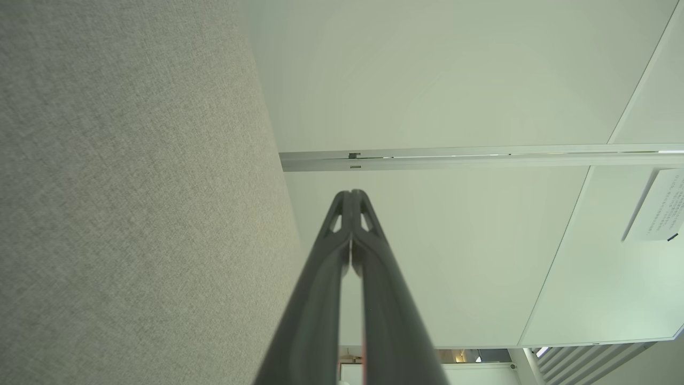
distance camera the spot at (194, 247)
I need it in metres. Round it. 0.22 m.
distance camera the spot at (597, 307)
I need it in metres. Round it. 0.89 m.
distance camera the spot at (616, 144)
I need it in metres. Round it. 0.62 m.
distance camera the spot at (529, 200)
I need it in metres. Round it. 0.70 m.
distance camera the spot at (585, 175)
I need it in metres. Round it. 0.67 m.
